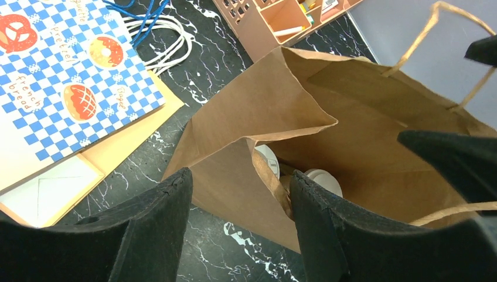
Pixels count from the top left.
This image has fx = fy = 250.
How far apart are the fingertips and the peach organizer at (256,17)? Use a full sentence.
Right now, the peach organizer is 34.5 cm from the gripper tips.
What lateral offset do the fingertips have to make up to be aligned with the bag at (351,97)? Use a full sentence.
For the fingers to line up with the bag, the hand should shift 9.5 cm to the right.
distance from camera to the bag? Use a full sentence.
Seen from the camera, the bag lies at a depth of 21.7 cm.
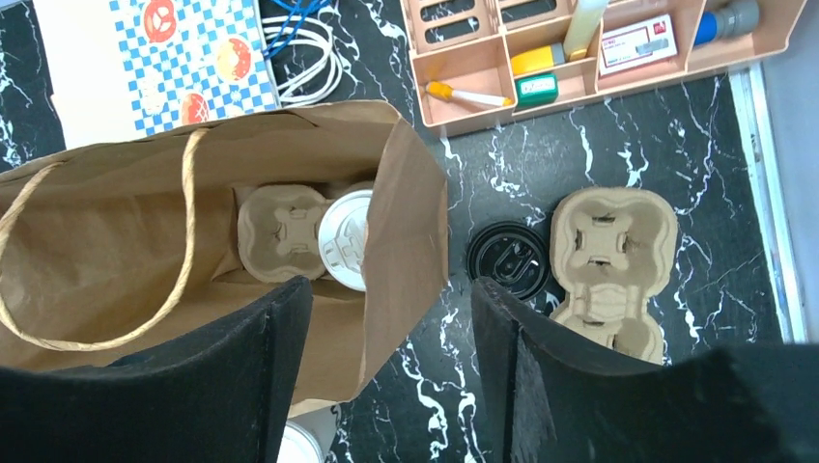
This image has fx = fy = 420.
How far apart are the fingertips and the brown paper bag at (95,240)? Use a full sentence.
Right now, the brown paper bag is 27.4 cm from the gripper tips.
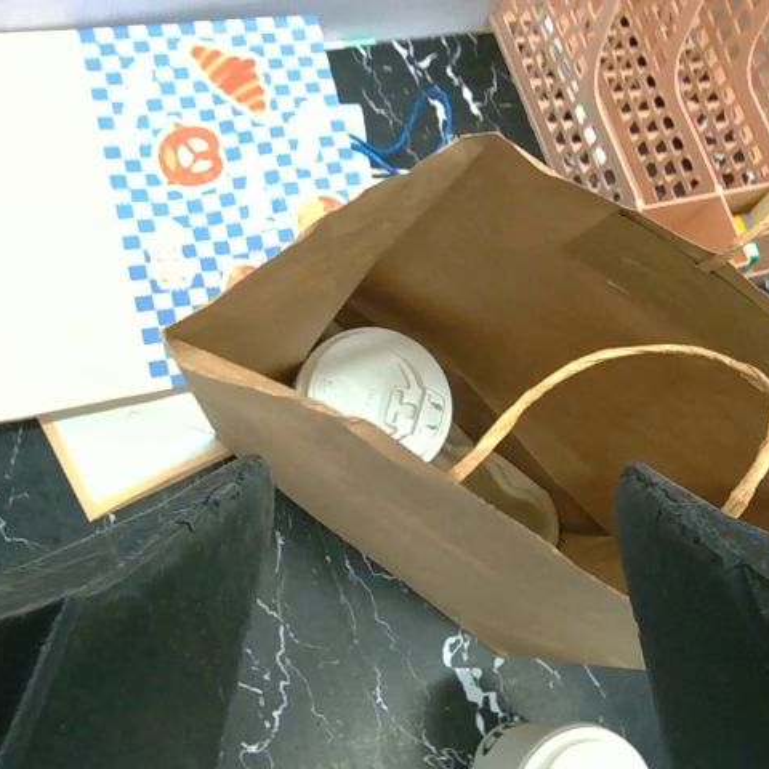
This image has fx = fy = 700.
How far apart are the fingertips and the brown paper bag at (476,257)? Use a full sentence.
Right now, the brown paper bag is 17.4 cm from the gripper tips.
